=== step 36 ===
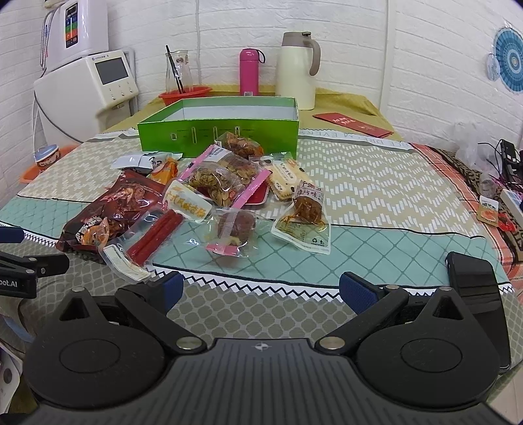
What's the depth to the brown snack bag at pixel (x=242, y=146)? About 0.326 m
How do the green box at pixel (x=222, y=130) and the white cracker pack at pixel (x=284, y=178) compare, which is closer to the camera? The white cracker pack
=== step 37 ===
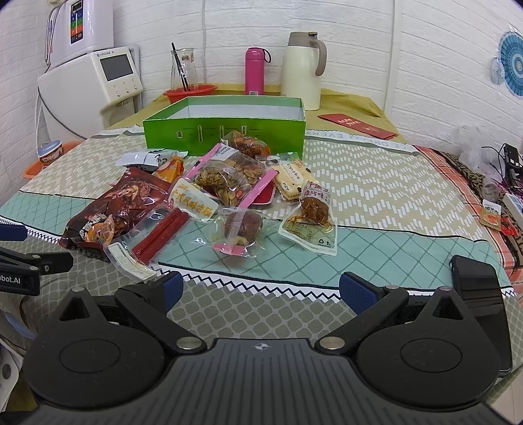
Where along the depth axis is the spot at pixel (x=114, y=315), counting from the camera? About 0.074 m
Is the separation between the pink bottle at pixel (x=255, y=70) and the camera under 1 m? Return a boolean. True
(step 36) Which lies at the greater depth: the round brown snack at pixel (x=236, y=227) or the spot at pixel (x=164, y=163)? The spot at pixel (x=164, y=163)
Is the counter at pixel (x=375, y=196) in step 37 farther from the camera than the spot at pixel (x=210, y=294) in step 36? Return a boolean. True
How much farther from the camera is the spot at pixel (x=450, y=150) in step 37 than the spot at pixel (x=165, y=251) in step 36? 0.546 m
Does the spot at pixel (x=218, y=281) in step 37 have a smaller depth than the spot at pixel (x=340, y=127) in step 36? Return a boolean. True
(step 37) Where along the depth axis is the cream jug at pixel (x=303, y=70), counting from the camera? About 0.636 m
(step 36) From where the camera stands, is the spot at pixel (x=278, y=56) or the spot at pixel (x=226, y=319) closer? The spot at pixel (x=226, y=319)
